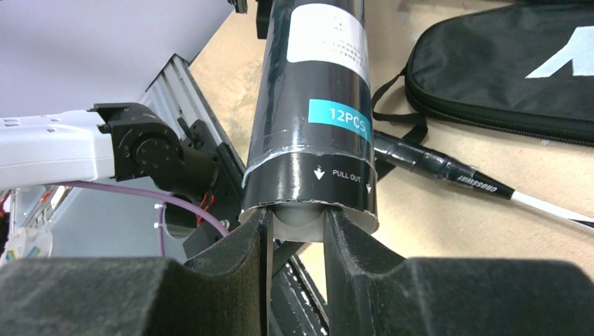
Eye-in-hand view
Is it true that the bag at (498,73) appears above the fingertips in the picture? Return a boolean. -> true
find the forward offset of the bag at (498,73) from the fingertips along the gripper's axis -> 13.7 centimeters
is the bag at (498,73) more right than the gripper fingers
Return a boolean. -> true
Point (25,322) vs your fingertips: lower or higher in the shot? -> lower
